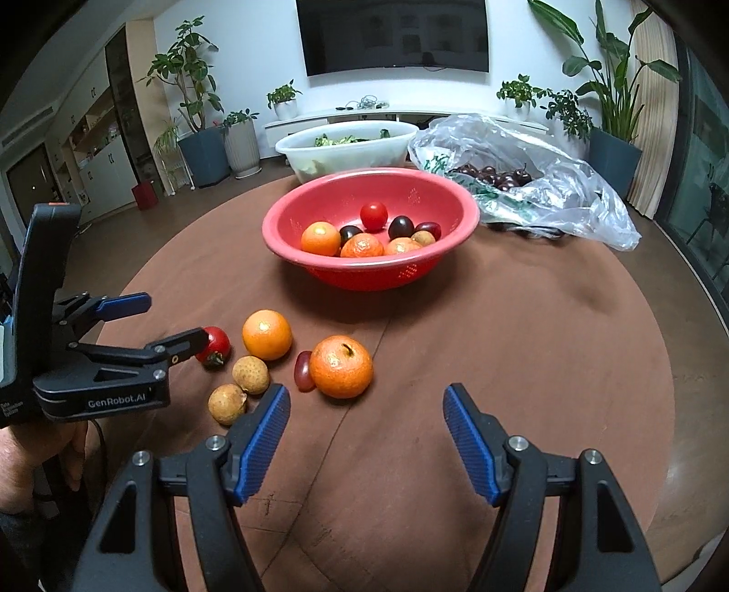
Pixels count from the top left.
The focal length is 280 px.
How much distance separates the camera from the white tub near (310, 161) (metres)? 0.341 m
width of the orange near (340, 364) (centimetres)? 3.7 cm
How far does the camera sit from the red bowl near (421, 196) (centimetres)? 28.7 cm
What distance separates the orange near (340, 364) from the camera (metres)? 0.157 m
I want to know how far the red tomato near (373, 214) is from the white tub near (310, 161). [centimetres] 14.5 cm
